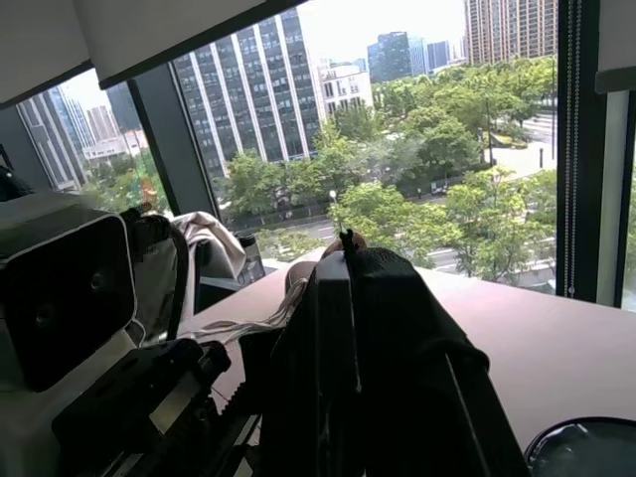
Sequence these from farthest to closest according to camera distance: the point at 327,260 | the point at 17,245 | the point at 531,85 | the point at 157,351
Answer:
the point at 531,85, the point at 157,351, the point at 17,245, the point at 327,260

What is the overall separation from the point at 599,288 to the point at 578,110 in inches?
11.38

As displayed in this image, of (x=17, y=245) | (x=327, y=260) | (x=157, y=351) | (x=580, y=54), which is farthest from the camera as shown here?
(x=580, y=54)

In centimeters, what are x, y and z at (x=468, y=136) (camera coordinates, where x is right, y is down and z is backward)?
(34.1, -21.8, -86.4)

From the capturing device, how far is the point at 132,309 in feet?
0.447

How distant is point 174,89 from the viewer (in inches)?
52.74

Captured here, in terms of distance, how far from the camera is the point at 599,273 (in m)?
0.629

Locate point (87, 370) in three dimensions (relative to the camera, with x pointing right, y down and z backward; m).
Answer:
(-0.076, 0.045, -0.131)

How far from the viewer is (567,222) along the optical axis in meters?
0.628

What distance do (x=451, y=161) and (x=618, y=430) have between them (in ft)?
2.212

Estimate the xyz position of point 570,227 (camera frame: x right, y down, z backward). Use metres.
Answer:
(0.412, -0.014, -0.626)

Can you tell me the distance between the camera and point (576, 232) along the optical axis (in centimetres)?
62.2

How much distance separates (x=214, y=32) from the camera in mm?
832

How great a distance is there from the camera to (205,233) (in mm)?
995

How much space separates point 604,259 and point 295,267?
0.502m

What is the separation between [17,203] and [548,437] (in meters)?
0.403

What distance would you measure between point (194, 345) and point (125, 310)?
0.026 metres

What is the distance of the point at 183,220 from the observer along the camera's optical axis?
3.212ft

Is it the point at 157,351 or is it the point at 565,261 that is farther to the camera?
the point at 565,261

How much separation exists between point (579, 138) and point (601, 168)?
2.22 inches

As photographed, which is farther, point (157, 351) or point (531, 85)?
point (531, 85)

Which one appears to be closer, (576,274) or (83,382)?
(83,382)

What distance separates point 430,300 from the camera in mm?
68
